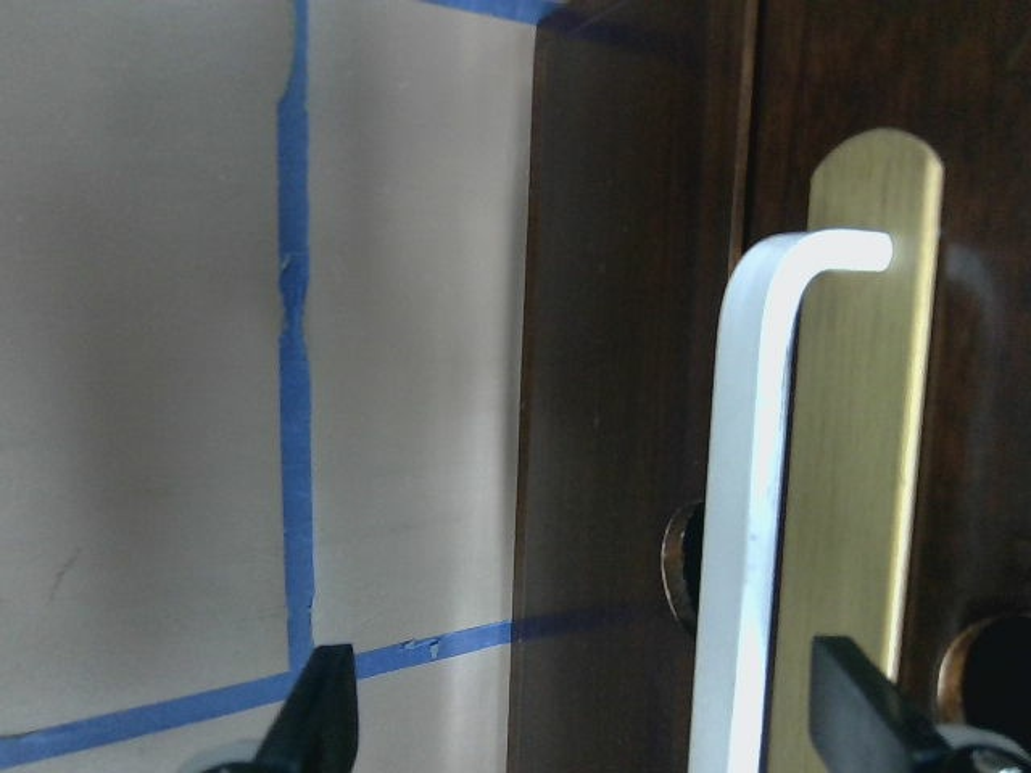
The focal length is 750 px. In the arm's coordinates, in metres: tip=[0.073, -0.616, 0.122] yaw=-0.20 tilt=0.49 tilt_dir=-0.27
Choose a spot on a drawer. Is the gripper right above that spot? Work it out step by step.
Drawer: at (621, 403)
Going straight down, the gripper lands at: (392, 509)
Gap right in the image: about 0.059 m
Gap up in the image: about 0.042 m
Image right, in the arm's axes = (cos(yaw), sin(yaw)) = (cos(-0.20), sin(-0.20)) = (0.980, -0.199)
Image up, in the arm's axes = (-sin(yaw), cos(yaw)) = (0.199, 0.980)
Move = gap right * image right + gap up * image up = 0.059 * (0.980, -0.199) + 0.042 * (0.199, 0.980) = (0.066, 0.029) m
Target = tip + move = (0.073, -0.616) + (0.066, 0.029) = (0.139, -0.587) m
Length of the move = sqrt(0.066^2 + 0.029^2) = 0.072 m
Lined up (within 0.02 m)? 0.072 >= 0.02, so no
